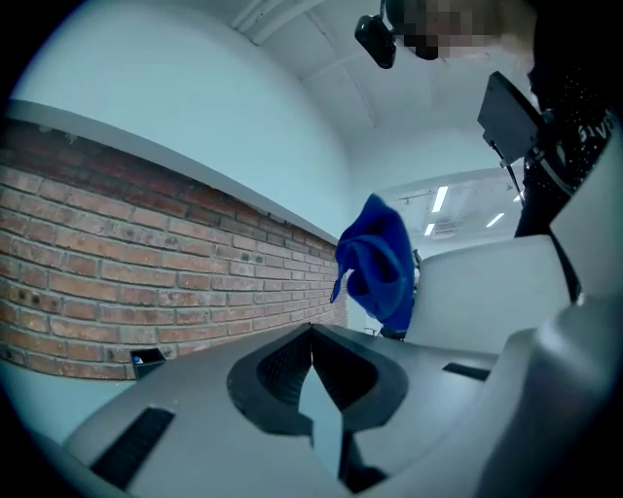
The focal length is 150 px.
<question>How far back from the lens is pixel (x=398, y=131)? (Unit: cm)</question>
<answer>~146.8cm</answer>
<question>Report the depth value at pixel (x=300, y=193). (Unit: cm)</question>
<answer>~77.5cm</answer>
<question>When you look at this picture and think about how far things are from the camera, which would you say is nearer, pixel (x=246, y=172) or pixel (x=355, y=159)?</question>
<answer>pixel (x=246, y=172)</answer>
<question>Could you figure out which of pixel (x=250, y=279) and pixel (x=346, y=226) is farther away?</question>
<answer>pixel (x=346, y=226)</answer>
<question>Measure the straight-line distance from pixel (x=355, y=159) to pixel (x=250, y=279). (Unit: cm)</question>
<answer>~201.9cm</answer>
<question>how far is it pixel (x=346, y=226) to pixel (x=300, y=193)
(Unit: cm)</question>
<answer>~65.6cm</answer>
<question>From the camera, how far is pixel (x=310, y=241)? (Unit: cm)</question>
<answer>~102.9cm</answer>
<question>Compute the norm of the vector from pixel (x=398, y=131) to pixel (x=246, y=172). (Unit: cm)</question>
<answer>~216.2cm</answer>
